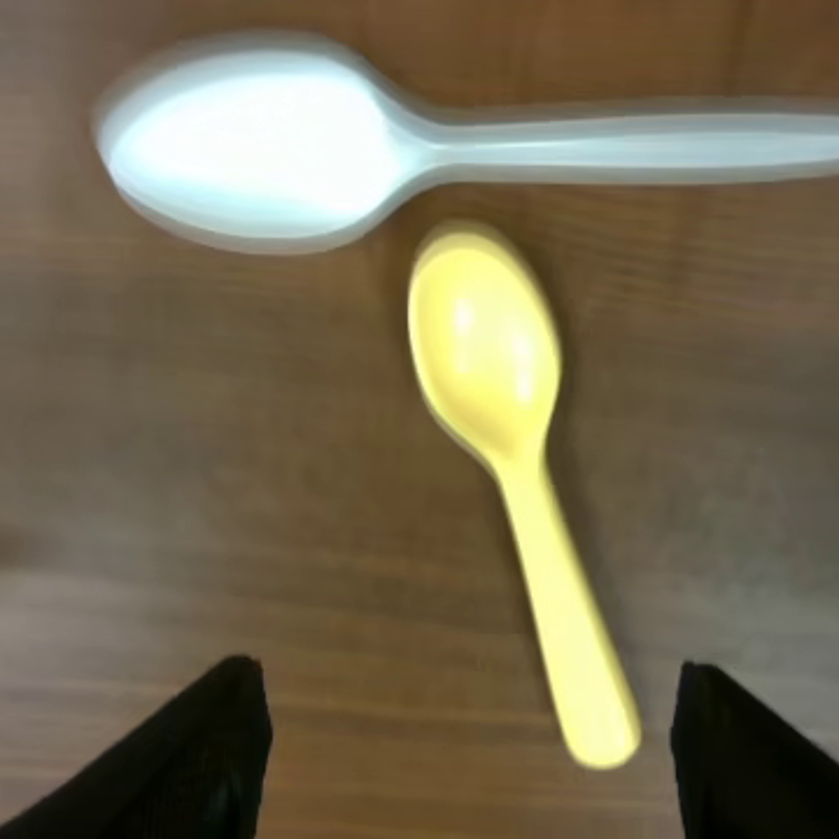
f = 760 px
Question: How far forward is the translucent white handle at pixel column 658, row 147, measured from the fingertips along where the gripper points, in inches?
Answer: 4.4in

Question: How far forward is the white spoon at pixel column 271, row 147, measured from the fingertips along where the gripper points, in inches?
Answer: 3.8in

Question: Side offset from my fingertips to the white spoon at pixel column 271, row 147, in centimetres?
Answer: 4.2cm to the left

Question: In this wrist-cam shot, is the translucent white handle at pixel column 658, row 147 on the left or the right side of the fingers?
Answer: right

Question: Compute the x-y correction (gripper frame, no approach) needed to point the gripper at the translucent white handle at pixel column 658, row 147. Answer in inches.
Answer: 1.7in to the right; 2.2in up

